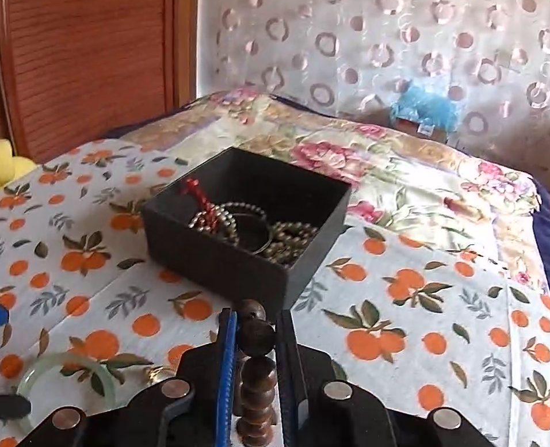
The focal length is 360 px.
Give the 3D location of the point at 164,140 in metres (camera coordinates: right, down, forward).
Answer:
(-0.332, -0.253, 1.021)

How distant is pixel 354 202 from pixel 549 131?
5.153 feet

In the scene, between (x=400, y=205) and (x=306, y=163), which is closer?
(x=400, y=205)

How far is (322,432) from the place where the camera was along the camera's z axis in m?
0.068

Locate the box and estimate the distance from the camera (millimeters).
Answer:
[243,225], 325 millimeters

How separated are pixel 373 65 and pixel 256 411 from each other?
2.079 metres

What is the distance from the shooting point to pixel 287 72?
207.6 centimetres

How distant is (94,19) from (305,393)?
1.180 metres

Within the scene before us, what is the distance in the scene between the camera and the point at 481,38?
4.922 ft

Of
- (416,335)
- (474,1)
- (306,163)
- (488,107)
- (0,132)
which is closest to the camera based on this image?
(416,335)

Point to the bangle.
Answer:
[67, 377]

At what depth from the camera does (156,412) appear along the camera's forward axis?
66 mm

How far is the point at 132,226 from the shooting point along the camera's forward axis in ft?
1.066

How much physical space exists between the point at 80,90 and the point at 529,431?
48.43 inches

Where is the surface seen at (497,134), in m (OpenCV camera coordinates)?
(1.279, -0.512, 1.700)

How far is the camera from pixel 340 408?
71 millimetres

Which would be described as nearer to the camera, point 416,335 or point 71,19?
point 416,335

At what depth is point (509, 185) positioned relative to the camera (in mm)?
1114

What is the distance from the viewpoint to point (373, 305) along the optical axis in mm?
269
